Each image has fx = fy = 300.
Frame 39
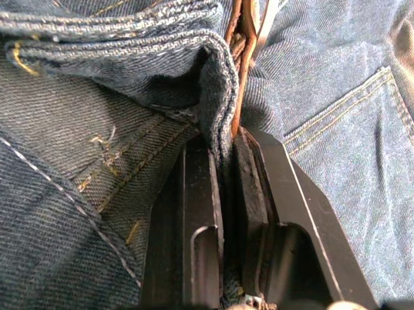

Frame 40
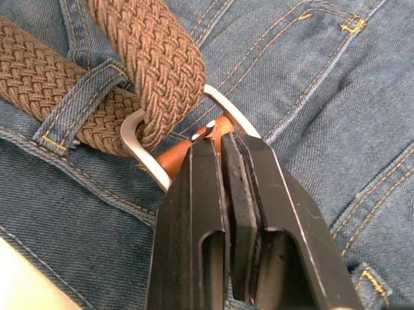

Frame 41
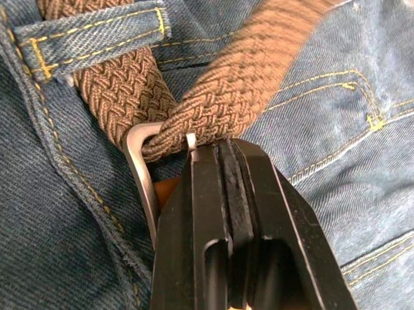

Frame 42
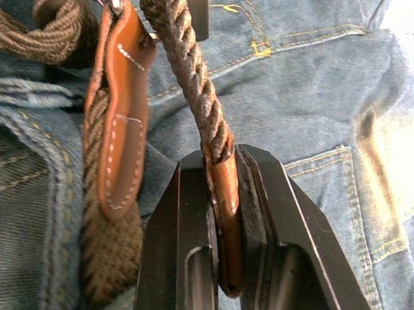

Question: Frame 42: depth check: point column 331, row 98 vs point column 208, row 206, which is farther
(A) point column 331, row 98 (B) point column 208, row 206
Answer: (A) point column 331, row 98

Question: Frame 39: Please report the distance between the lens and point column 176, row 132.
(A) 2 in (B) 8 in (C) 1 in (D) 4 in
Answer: (D) 4 in

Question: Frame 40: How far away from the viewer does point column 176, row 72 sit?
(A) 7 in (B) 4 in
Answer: (B) 4 in

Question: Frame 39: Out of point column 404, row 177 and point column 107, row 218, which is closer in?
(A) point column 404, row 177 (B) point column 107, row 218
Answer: (B) point column 107, row 218

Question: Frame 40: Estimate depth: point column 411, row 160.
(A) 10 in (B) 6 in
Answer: (B) 6 in

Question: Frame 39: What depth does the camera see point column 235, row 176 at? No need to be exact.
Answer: 3 in

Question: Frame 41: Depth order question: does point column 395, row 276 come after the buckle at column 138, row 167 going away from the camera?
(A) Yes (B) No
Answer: (A) Yes

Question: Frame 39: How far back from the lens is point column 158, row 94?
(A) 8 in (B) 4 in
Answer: (B) 4 in

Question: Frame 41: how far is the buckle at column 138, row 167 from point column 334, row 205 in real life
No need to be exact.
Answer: 4 in

